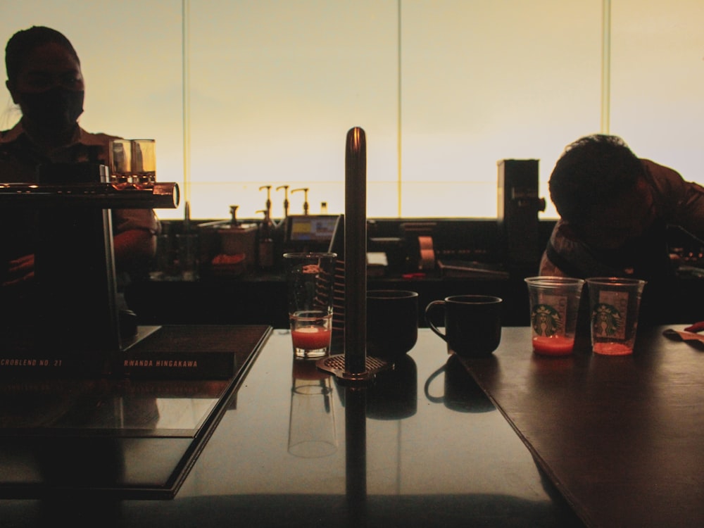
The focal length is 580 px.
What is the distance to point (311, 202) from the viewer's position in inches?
135

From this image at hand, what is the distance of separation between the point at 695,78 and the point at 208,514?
4.08m

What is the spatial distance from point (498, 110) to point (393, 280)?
1.41 metres

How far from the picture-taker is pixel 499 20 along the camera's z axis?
11.2 ft

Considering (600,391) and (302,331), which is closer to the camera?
(600,391)

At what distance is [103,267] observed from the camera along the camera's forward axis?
997 millimetres

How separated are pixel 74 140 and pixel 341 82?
1877 mm

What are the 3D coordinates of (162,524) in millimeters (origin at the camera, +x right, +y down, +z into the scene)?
(-146, 201, 446)

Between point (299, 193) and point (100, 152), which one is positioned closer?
point (100, 152)

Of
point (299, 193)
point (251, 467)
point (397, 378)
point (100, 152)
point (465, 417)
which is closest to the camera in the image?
point (251, 467)

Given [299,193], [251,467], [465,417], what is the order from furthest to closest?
[299,193], [465,417], [251,467]

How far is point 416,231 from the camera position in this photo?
3.01m

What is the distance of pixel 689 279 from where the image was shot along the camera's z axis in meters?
2.68

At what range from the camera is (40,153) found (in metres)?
1.91

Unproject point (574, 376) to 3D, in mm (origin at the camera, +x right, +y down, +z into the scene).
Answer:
(344, 174, 896)

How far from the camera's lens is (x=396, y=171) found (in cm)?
346

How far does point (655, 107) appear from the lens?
3559mm

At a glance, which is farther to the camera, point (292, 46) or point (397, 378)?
point (292, 46)

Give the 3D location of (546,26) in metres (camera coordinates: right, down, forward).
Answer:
(1.15, -1.41, 3.43)

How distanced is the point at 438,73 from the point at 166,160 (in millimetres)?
1705

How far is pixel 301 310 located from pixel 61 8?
3424mm

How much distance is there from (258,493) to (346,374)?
38 cm

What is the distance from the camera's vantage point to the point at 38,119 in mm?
1846
